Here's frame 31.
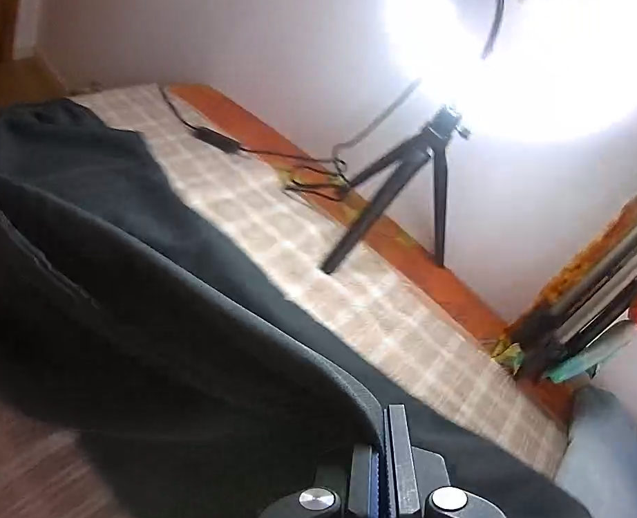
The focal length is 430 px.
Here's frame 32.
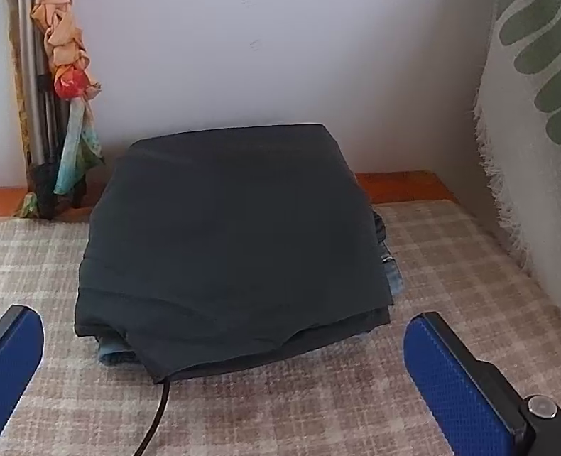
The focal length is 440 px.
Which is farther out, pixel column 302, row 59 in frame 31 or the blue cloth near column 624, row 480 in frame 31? pixel column 302, row 59 in frame 31
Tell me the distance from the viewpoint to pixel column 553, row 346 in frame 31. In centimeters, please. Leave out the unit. 36.0
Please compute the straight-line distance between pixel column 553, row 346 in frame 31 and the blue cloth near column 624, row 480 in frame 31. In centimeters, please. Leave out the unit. 17.0
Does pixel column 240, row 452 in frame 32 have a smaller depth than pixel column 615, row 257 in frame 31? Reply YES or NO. YES
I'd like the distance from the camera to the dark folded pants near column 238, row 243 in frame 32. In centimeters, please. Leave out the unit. 35.9
